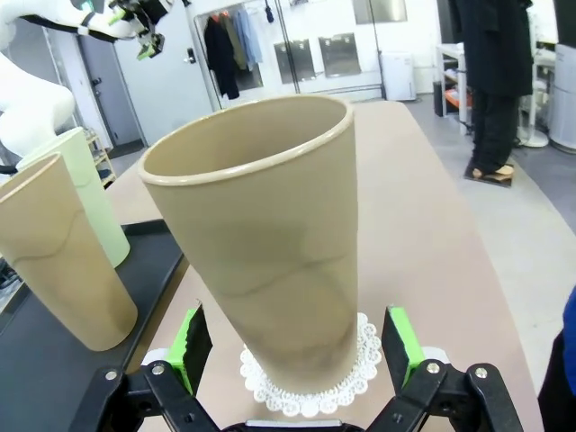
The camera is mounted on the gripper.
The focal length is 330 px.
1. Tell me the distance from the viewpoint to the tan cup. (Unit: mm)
101 mm.
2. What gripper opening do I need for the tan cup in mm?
68 mm.
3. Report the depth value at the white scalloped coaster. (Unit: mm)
179 mm.
